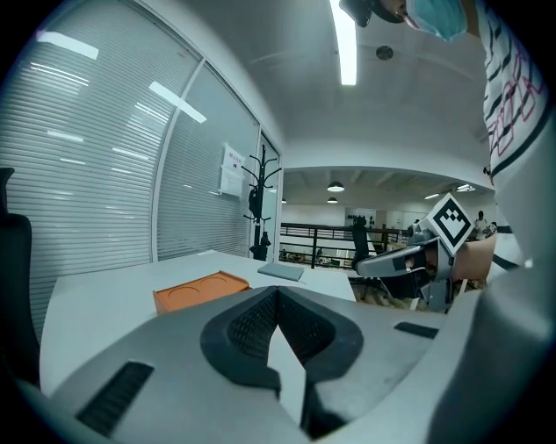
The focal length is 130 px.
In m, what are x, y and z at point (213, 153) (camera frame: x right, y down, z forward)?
(-0.551, -0.589, 0.989)

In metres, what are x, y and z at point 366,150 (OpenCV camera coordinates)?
(1.737, -1.402, 2.142)

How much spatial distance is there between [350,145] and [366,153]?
36.4cm

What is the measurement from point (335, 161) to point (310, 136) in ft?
2.622

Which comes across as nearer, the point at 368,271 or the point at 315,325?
the point at 315,325

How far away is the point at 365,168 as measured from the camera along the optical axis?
221.7 centimetres

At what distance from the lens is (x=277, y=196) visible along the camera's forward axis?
2.546 metres

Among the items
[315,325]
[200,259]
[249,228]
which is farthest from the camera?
[249,228]

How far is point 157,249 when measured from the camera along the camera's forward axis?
0.624 m

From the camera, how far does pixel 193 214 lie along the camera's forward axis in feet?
2.880

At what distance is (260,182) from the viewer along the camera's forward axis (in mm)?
1253

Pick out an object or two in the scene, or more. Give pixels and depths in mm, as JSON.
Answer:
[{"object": "notebook", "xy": [282, 272], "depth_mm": 670}, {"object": "box", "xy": [200, 290], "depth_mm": 331}]

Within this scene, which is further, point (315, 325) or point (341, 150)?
point (341, 150)

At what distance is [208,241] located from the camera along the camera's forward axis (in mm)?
1025

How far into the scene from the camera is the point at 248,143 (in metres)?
1.459

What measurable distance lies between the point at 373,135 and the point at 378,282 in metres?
2.771

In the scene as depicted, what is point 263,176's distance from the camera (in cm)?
126.2

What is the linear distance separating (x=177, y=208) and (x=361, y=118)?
11.464 ft
